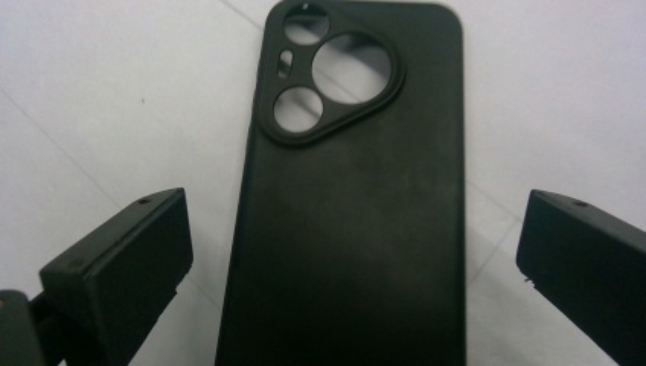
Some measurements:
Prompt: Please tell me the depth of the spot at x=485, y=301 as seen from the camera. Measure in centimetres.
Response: 11.1 cm

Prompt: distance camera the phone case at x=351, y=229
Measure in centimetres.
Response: 11.3 cm

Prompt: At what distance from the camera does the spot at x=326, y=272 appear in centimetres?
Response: 11.0 cm

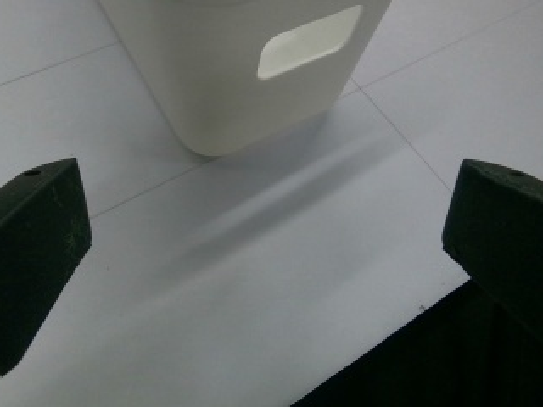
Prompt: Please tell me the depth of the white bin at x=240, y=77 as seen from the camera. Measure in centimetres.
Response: 12.2 cm

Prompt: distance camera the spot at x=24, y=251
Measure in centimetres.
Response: 6.3 cm

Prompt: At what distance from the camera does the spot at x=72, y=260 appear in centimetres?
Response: 8.0 cm

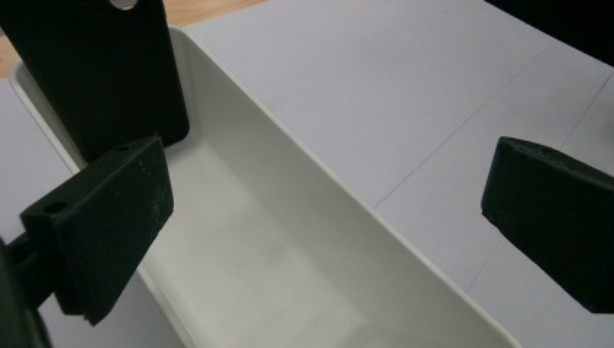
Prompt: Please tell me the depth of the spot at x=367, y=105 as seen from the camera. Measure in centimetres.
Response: 33.8 cm

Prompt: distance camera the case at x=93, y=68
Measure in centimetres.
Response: 18.4 cm

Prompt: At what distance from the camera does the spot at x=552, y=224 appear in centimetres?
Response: 6.9 cm

